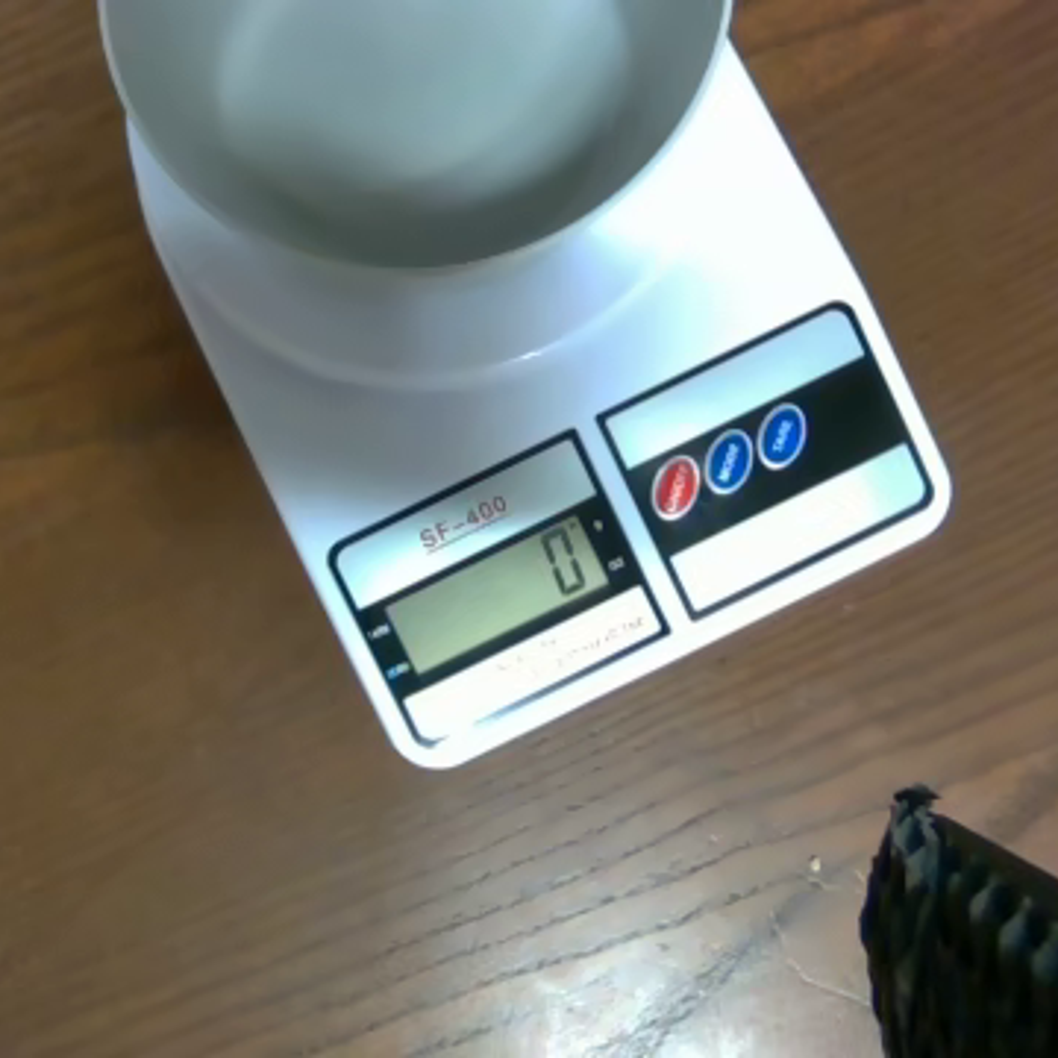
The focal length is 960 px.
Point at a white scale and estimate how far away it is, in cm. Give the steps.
Location: (592, 445)
Edges: (260, 465), (816, 204)
Apparent span = √((816 − 260)² + (465 − 204)²) = 614 px
True span ≈ 15.0 cm
Distance = focal length × true span / apparent span = 960 × 15.0 / 614 = 23.5 cm
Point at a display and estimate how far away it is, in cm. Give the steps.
Location: (542, 571)
Edges: (400, 640), (591, 549)
Apparent span = √((591 − 400)² + (640 − 549)²) = 212 px
True span ≈ 5.1 cm
Distance = focal length × true span / apparent span = 960 × 5.1 / 212 = 23.1 cm
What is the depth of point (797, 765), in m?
0.242
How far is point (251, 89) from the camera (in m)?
0.219
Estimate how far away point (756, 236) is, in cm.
23.2
